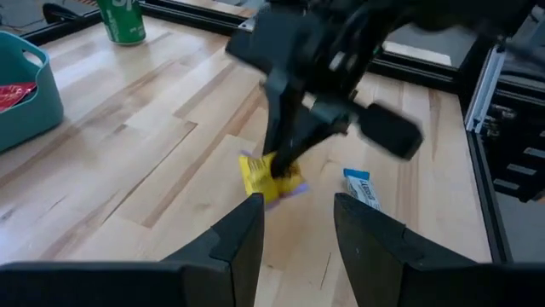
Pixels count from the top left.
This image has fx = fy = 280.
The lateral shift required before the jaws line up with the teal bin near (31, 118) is 0.286 meters to the left.
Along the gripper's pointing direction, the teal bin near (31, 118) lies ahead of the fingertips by 0.206 meters.
